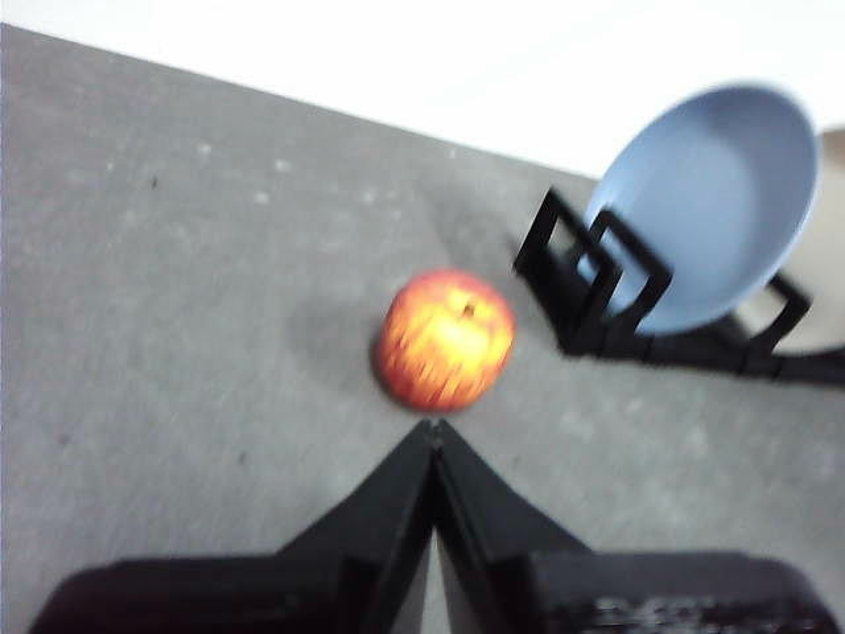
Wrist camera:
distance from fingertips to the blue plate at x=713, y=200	41.5 centimeters.
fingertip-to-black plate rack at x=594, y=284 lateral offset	Right 11.2 centimeters.
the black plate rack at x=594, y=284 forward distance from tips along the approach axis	28.3 centimeters.
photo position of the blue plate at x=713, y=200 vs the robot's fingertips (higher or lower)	Higher.
